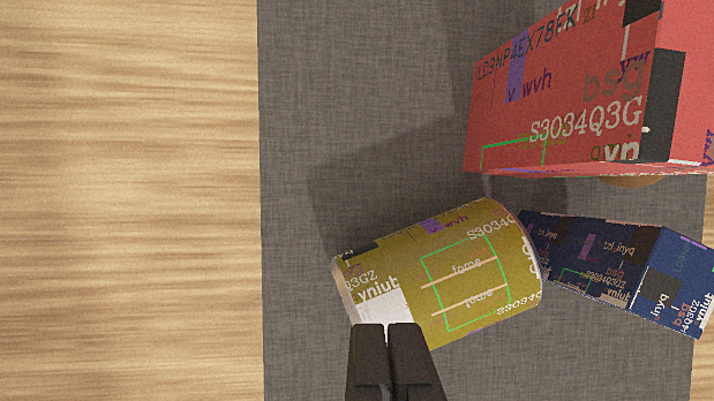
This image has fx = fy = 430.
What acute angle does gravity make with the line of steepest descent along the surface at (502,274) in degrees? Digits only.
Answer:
88
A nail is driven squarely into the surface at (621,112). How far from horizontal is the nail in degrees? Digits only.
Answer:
0
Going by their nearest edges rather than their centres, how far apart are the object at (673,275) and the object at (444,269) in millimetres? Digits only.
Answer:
5
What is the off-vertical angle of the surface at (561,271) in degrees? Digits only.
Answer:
0
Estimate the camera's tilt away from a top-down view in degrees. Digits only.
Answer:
9
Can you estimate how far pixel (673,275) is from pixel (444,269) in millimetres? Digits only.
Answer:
101
